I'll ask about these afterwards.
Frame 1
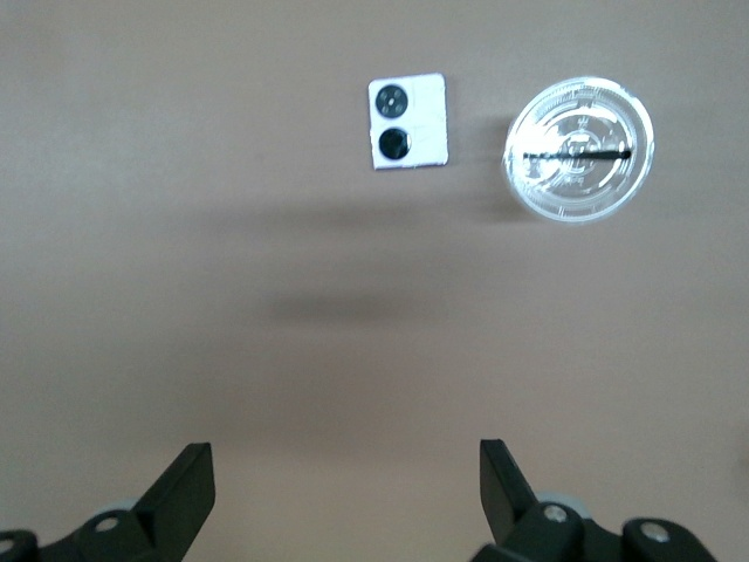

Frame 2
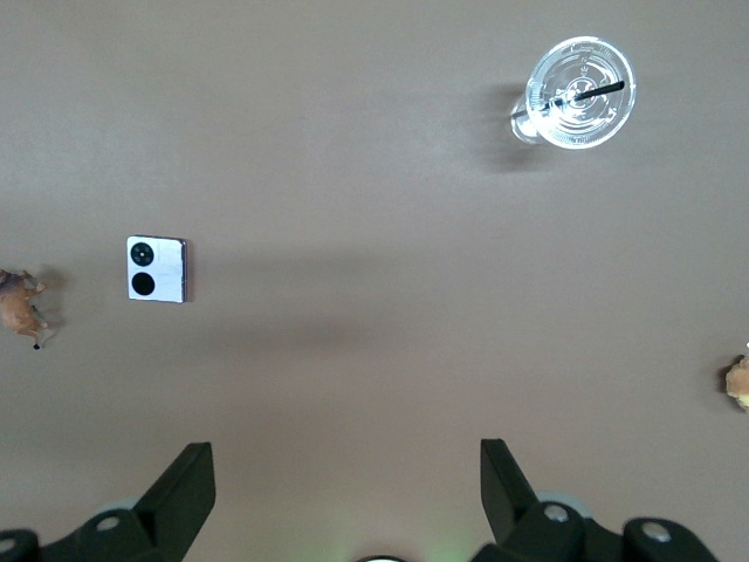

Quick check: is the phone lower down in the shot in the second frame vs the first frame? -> yes
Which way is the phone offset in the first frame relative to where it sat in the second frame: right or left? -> right
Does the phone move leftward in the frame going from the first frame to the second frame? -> yes
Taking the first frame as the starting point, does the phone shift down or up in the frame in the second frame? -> down
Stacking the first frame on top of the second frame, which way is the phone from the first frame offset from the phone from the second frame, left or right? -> right
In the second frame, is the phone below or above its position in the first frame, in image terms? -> below
